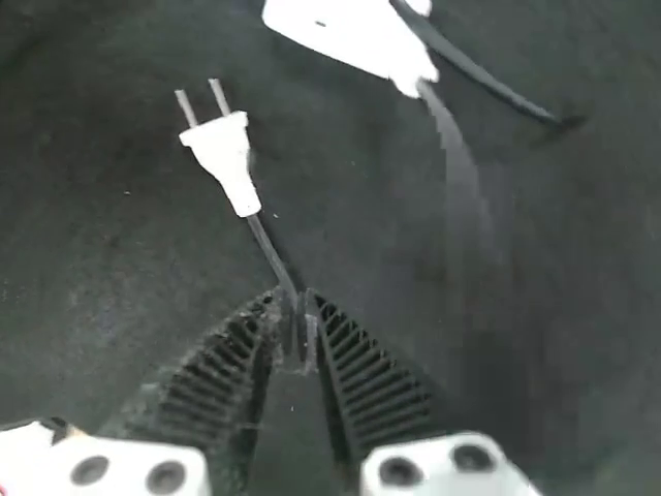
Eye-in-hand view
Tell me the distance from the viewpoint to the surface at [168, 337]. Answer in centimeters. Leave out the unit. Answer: 20.5
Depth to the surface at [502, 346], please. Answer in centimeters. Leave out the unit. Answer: 22.8
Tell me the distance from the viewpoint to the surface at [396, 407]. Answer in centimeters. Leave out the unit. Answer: 9.0
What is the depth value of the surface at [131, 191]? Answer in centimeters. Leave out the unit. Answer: 18.5
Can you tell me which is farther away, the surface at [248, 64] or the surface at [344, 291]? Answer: surface at [344, 291]
